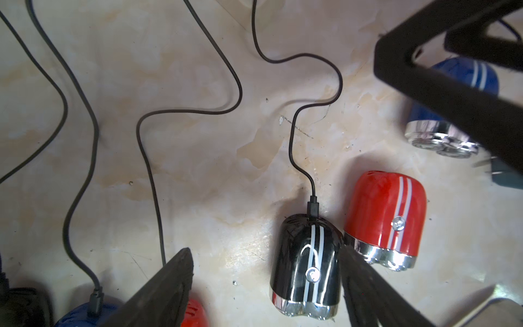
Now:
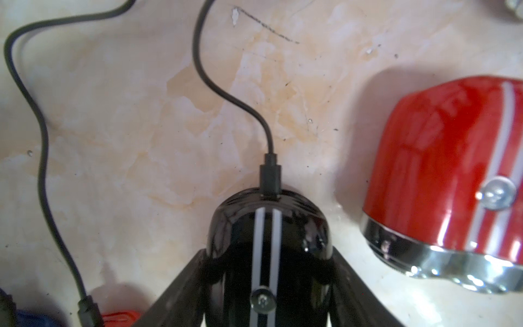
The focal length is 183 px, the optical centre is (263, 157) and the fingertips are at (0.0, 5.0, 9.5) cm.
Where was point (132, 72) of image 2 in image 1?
[216, 141]
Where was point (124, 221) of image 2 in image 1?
[193, 233]
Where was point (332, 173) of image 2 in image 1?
[327, 208]
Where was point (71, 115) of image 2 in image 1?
[168, 161]
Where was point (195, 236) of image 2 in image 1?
[241, 244]
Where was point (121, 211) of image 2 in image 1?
[192, 226]
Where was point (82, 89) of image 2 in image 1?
[180, 147]
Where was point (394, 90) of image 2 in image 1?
[359, 167]
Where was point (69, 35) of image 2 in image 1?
[179, 115]
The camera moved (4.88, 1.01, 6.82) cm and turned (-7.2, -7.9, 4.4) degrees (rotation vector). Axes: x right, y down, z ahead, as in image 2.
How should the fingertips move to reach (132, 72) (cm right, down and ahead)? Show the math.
Match in image 1: (216, 141)
Lens distortion: small
With the camera's turn undone = (216, 141) rotated by (7.2, 7.9, -4.4) degrees = (240, 121)
Shift in x = 240 - 132 = 108 px
Pixels from centre = 240 - 263 = -23 px
Depth = (focal length * move right - pixels from centre * move ahead) / shift = (183 * 4.88 - (-23) * 6.82) / 108 = (893.04 - (-156.86)) / 108 = 1049.9 / 108 = 9.7 cm
Right of the camera ≈ -7.0 cm
Down from the camera ≈ -4.2 cm
Offset = (right, down, depth) - fingertips = (-7.0, -4.2, 9.7) - (0.0, 5.0, 9.5) = (-7.0, -9.2, 0.2) cm
Between the fingers? no
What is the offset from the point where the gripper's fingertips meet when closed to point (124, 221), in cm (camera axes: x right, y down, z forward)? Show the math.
Match in image 1: (193, 233)
Lens distortion: small
With the camera's turn undone = (193, 233) rotated by (7.2, 7.9, -4.4) degrees = (228, 209)
Shift in x = 228 - 124 = 104 px
Pixels from centre = 228 - 263 = -35 px
Depth = (focal length * move right - pixels from centre * move ahead) / shift = (183 * 4.88 - (-35) * 6.82) / 104 = (893.04 - (-238.7)) / 104 = 1131.74 / 104 = 10.9 cm
Right of the camera ≈ -8.3 cm
Down from the camera ≈ 3.6 cm
Offset = (right, down, depth) - fingertips = (-8.3, 3.6, 10.9) - (0.0, 5.0, 9.5) = (-8.3, -1.4, 1.4) cm
Between the fingers? no
